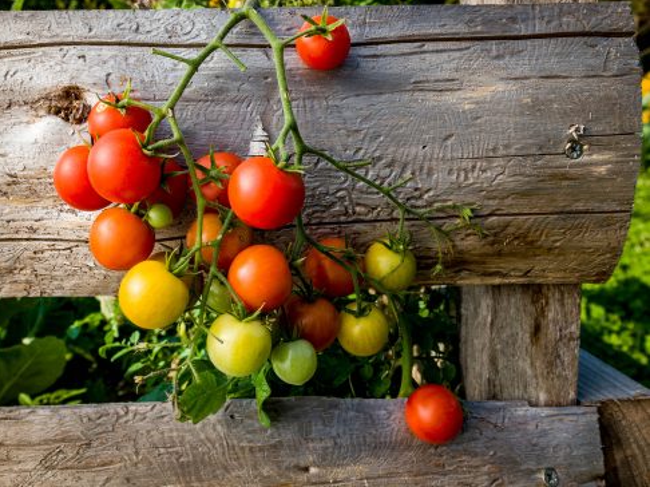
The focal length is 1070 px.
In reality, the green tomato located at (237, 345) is 35 mm wide.
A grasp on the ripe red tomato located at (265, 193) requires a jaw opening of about 41 mm.
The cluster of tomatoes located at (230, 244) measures 268 mm across.
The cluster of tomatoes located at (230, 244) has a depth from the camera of 623 mm.
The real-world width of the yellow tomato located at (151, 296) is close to 38 mm.
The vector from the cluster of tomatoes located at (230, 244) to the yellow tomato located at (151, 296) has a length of 61 mm.
